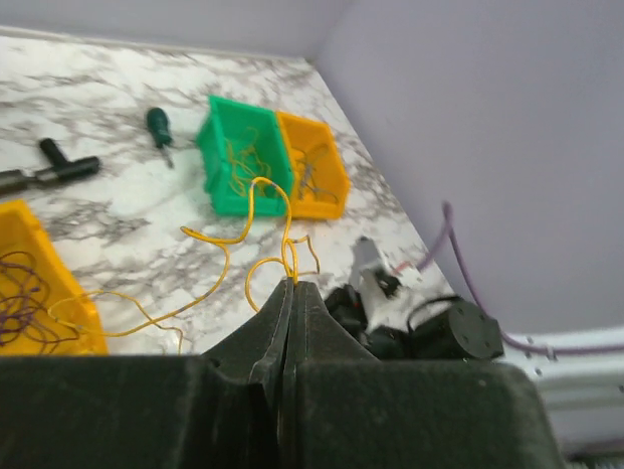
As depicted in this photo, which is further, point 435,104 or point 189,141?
point 435,104

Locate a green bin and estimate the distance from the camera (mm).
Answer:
(242,157), 682 mm

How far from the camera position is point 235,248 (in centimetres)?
59.8

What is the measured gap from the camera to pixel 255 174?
0.68m

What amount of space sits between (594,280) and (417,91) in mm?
501

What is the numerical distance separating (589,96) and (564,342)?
0.46 metres

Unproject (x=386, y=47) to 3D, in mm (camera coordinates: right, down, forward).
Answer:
(163, -409, 864)

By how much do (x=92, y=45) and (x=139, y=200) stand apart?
0.952 ft

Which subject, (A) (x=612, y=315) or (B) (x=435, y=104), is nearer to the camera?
(A) (x=612, y=315)

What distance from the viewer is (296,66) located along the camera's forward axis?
937 millimetres

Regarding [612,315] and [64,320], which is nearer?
[64,320]

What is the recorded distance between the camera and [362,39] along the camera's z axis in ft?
2.96

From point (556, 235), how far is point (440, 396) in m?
0.82

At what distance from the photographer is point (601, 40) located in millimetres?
612

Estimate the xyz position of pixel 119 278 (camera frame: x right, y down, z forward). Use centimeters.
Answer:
(-23.7, 5.4, 48.2)

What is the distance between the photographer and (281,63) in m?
0.91

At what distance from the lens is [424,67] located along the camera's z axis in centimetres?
81.7

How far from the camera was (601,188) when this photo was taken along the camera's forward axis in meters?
0.65
